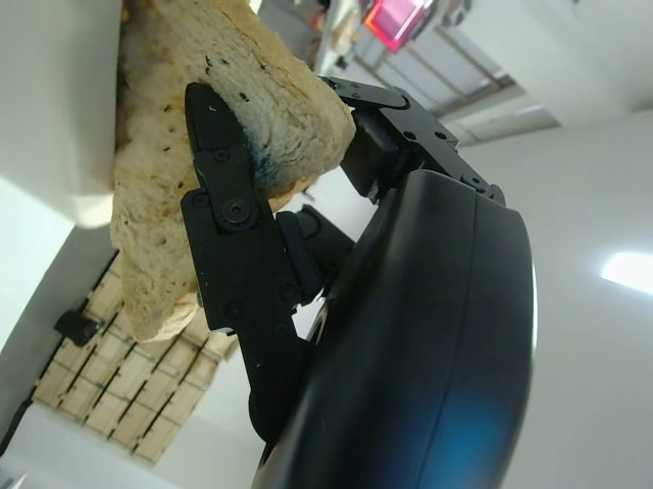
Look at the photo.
Q: Need the farther of the surface at (73, 454) and the surface at (66, 146) from the camera.
A: That would be the surface at (73, 454).
Q: At what distance from the camera does the surface at (96, 443) appear, in metres? No need to be exact.
A: I'd say 2.8 metres.
Q: What's the depth of the surface at (98, 406) in this frame, in metres? No need to be exact.
A: About 2.8 metres from the camera.
Q: Work out how far the surface at (116, 448) is from the camera's viewpoint. (Unit: metres) No need to be exact.
A: Somewhere near 2.8 metres.
Q: Could you estimate how far the surface at (62, 380) is from the camera, in metres? No need to be exact.
A: Roughly 2.7 metres from the viewpoint.
Q: How far does the surface at (83, 283) sit from the surface at (116, 448), in metres? No need to be exact.
A: Around 1.6 metres, point to point.
Q: how far is the surface at (62, 380) from the surface at (98, 406) in real life
(Unit: metres) No need to be exact.
A: My estimate is 0.4 metres.
